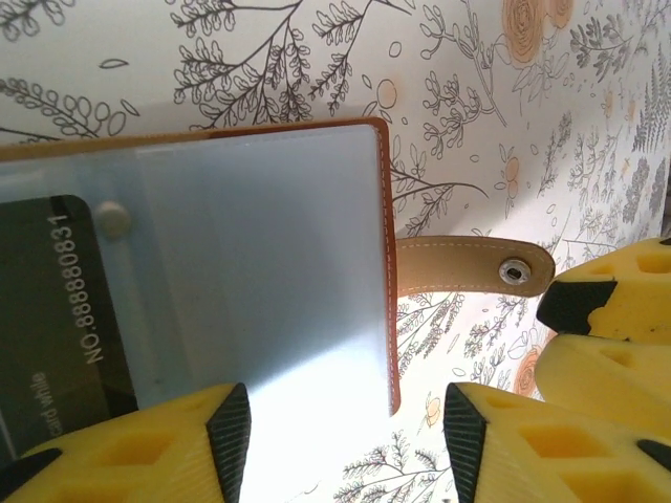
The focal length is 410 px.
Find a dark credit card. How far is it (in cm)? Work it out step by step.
Position in the image: (66, 383)
Opposite edges: (68, 196), (68, 432)
Size in pixels = 432 − 196 = 236 px
Physical size ≈ 4.1 cm
Depth = focal length × physical size ÷ size in pixels = 410 × 4.1 ÷ 236 = 7.1 cm
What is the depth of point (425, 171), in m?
0.147
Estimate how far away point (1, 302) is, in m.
0.061
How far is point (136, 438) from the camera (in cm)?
7.0
